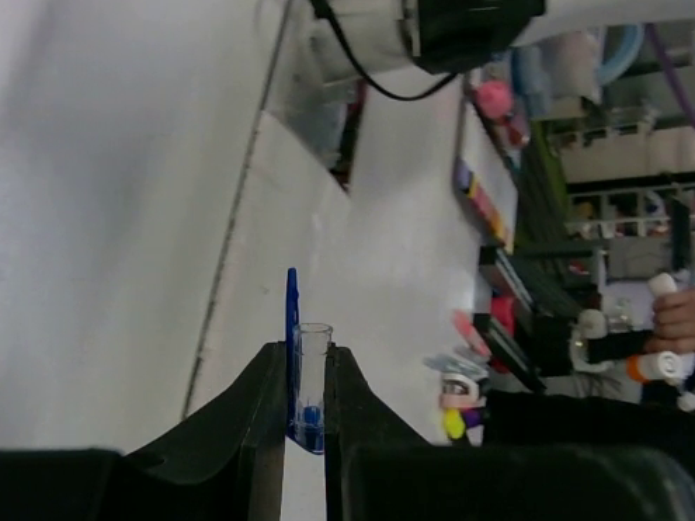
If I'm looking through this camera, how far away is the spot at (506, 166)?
Somewhere near 36.4 in.
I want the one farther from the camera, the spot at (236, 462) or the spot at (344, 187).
The spot at (344, 187) lies farther out.
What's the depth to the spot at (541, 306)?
Estimated at 42.8 in.
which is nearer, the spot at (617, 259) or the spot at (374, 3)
Should be the spot at (374, 3).
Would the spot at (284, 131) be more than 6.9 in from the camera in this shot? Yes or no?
yes
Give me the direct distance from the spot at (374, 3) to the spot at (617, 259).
Approximately 123.4 in.
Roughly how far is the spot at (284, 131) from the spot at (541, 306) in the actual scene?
approx 32.2 in
